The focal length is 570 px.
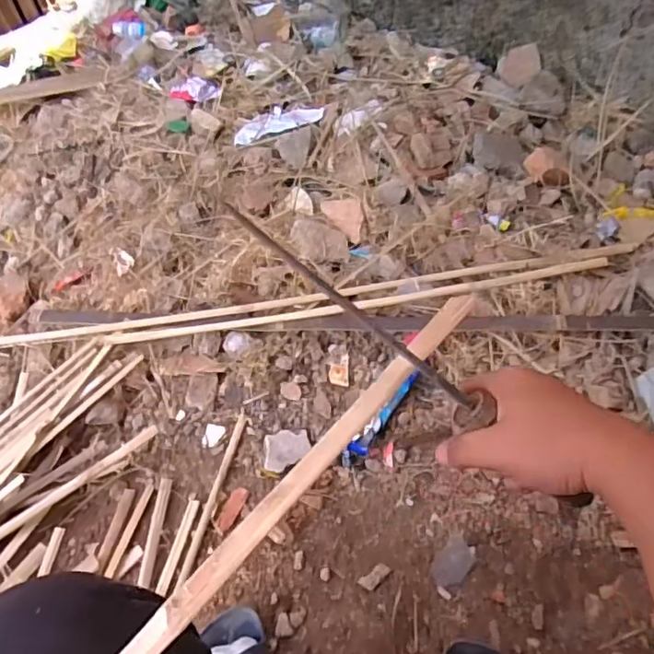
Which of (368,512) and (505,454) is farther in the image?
(368,512)

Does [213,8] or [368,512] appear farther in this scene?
[213,8]

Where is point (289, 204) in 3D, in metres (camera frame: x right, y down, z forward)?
(-0.068, -0.224, 1.032)

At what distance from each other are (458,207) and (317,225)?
0.257 m

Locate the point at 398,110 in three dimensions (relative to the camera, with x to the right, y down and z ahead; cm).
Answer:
(14.2, -43.3, 113.1)

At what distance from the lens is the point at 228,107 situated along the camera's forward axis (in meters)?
1.191

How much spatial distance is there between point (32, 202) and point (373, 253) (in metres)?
0.664

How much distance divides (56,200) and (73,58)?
45.9 centimetres

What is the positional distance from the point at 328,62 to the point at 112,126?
0.488m

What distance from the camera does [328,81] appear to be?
1250 mm

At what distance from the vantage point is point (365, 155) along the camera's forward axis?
3.611 feet

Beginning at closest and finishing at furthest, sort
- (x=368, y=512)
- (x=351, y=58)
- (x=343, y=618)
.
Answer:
(x=343, y=618) < (x=368, y=512) < (x=351, y=58)

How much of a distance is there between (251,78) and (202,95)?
0.127 meters

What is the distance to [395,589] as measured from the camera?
73.0 centimetres

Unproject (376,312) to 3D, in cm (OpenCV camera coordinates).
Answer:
(8.2, -2.4, 93.9)

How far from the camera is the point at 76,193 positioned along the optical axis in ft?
3.589

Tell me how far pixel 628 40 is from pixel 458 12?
1.170 feet

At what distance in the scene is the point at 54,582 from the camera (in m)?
0.352

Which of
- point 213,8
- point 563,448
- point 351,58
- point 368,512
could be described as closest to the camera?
point 563,448

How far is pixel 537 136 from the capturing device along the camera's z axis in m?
1.134

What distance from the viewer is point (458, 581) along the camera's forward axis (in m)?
0.730

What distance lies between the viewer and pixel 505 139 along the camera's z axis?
1.079 metres

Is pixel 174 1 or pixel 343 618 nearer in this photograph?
pixel 343 618
